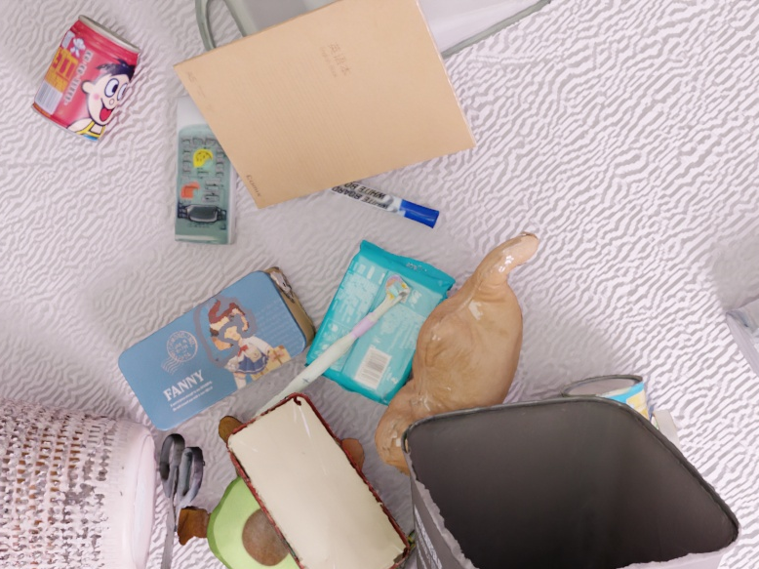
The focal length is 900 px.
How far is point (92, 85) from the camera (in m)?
0.77
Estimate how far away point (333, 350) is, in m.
0.77
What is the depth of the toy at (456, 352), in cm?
74.9
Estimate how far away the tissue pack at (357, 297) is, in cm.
79.8
